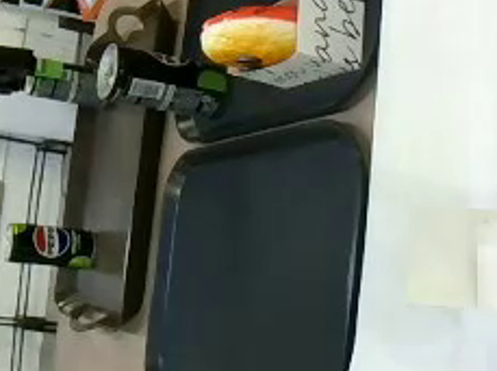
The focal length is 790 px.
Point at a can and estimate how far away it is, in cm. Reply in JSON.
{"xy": [46, 246], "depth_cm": 97.6}
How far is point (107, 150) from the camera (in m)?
1.016
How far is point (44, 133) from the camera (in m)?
3.883
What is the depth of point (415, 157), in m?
0.435
